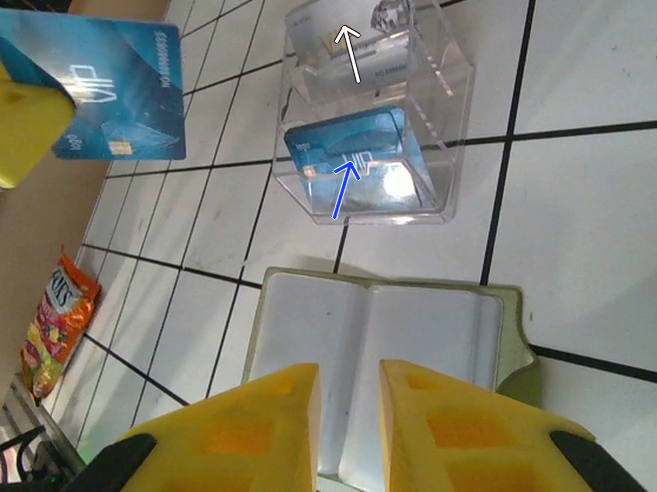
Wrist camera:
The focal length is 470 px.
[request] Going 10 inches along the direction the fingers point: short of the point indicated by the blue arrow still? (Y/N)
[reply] N
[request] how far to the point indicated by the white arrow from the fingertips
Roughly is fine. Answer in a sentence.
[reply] The straight-line distance between the gripper tips and the point indicated by the white arrow is 9 inches.
